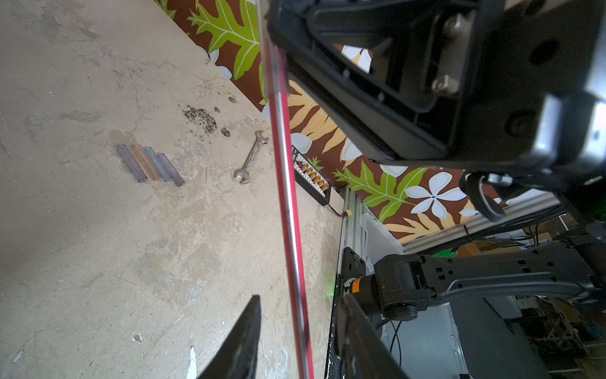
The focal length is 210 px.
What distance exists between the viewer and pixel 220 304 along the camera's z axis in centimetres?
25.9

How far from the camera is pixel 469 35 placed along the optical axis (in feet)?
0.248

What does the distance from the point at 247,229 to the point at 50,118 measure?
0.250 m

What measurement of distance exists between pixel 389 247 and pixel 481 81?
2.087 ft

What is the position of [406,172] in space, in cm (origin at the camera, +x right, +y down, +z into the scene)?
(27.9, -3.6, 56.8)

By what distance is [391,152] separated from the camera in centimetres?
10.4

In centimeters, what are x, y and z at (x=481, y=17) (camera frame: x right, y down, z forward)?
(6.3, -5.6, 7.5)

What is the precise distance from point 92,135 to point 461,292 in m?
0.519

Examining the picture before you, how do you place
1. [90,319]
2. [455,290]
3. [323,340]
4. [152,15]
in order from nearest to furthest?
[90,319]
[455,290]
[323,340]
[152,15]

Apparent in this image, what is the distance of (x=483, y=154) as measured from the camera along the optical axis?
0.072 meters

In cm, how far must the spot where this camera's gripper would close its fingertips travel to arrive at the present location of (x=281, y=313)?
25.0

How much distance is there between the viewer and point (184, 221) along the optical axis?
274 millimetres

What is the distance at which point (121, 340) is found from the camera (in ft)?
0.625

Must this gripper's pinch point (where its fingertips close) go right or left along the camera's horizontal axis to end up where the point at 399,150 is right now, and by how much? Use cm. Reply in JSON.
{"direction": "right", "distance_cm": 4.2}

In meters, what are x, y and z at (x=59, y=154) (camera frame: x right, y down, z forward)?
(-0.249, -0.032, 0.218)

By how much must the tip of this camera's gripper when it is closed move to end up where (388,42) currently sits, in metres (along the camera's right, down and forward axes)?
(0.042, -0.116, 0.007)

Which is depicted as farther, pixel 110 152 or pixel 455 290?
pixel 455 290

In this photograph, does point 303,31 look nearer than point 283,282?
Yes

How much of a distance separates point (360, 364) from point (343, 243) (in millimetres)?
445

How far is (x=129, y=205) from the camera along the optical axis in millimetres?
241

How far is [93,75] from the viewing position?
27.7 centimetres

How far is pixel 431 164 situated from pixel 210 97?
42.2cm

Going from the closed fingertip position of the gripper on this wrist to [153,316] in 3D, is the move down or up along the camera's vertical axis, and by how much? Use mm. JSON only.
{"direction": "down", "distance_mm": 71}

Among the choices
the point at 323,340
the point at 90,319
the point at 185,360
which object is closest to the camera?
the point at 90,319

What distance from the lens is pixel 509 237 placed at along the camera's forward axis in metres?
0.610

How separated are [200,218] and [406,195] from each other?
54.3 centimetres

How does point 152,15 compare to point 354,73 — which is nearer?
point 354,73
